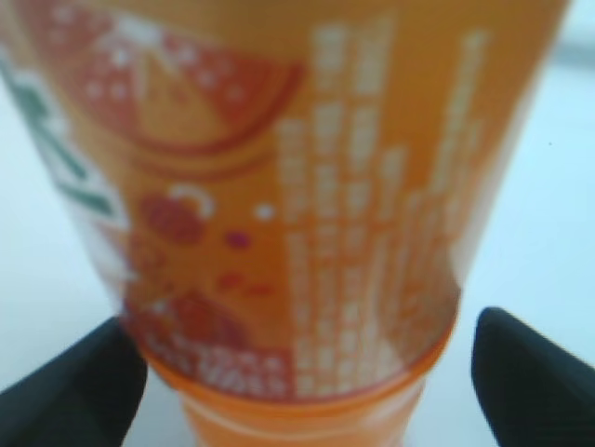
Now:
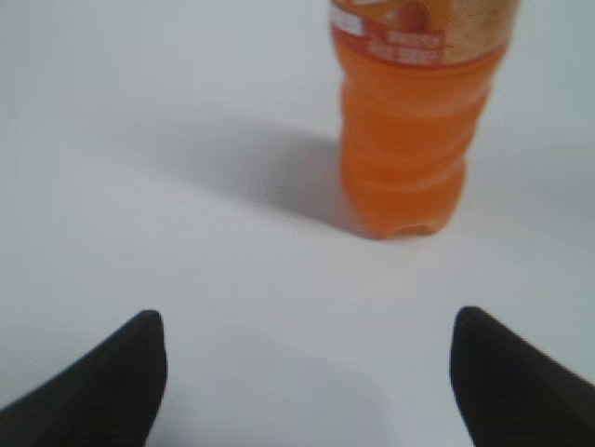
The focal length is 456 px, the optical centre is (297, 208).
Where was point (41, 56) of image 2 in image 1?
out of view
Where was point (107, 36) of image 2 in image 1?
out of view
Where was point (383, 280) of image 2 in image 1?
out of view
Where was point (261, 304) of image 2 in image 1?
out of view
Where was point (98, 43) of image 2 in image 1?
out of view
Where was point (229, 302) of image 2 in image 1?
out of view
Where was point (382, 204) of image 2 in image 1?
out of view
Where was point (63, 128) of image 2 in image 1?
out of view
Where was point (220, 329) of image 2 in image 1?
out of view
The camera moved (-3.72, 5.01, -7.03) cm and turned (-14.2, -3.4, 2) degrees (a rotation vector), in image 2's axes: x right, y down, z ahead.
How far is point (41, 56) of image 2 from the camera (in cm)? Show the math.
Same point in image 1: out of view, so can't triangulate
Estimated depth ≈ 31.9 cm
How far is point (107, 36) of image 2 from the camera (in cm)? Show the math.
Same point in image 1: out of view, so can't triangulate
Estimated depth ≈ 32.4 cm
